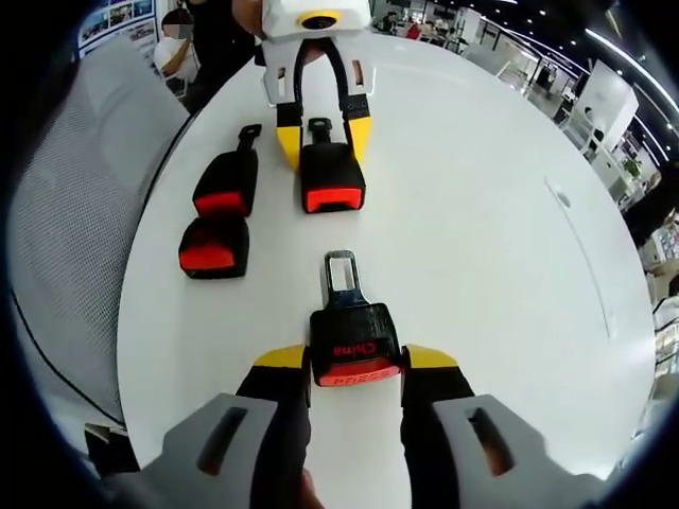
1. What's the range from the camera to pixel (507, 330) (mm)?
Roughly 156 mm from the viewpoint.
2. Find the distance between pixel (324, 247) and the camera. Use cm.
The camera is 18 cm from pixel (324, 247).
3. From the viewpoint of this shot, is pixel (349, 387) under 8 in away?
yes
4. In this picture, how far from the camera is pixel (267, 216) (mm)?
It's about 186 mm away.
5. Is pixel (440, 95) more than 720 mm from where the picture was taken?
no
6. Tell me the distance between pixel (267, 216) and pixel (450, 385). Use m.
Looks like 0.18 m.
